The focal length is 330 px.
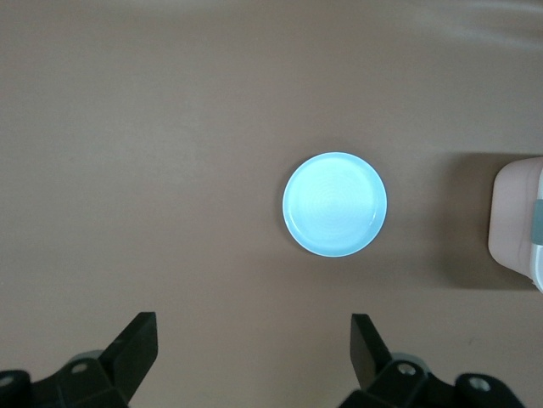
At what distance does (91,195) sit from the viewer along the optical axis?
22.90 inches

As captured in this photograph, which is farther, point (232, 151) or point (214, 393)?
point (214, 393)

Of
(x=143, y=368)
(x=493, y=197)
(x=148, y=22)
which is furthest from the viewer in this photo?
(x=493, y=197)

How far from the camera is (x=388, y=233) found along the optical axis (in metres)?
0.61

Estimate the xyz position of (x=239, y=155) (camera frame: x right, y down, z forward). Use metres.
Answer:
(-0.061, -0.092, 0.587)

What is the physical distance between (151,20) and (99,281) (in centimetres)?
46.9

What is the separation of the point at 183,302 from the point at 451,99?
0.62 metres

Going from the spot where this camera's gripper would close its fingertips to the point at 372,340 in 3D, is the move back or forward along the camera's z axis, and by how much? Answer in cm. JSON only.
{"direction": "back", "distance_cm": 4.0}

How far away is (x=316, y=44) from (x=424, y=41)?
19.6cm

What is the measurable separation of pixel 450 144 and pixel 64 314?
2.538 ft

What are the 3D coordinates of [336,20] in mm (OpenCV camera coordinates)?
(109, -328, 574)

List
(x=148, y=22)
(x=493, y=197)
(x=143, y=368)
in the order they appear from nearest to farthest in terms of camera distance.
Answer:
(x=143, y=368), (x=148, y=22), (x=493, y=197)

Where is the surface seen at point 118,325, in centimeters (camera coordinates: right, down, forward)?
(-28.8, 21.9, 60.4)

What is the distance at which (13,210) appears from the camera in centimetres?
57.8

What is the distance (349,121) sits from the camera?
59.0 centimetres

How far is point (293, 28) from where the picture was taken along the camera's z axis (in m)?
0.57

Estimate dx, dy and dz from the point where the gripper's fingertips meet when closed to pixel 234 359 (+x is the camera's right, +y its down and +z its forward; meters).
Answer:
(-0.065, 0.224, 0.455)

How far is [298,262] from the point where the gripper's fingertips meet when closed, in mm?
449

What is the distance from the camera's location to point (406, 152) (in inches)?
23.60

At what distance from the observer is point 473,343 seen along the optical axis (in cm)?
63.7

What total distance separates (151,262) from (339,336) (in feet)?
1.24

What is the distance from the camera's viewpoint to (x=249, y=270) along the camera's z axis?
0.60 m

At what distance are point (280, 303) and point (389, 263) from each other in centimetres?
21.6

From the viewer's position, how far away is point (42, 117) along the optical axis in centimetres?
56.7

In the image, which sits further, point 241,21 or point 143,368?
point 241,21

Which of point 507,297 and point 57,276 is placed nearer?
point 57,276

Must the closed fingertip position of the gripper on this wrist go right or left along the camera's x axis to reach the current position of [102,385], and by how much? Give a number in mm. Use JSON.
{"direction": "left", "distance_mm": 39}
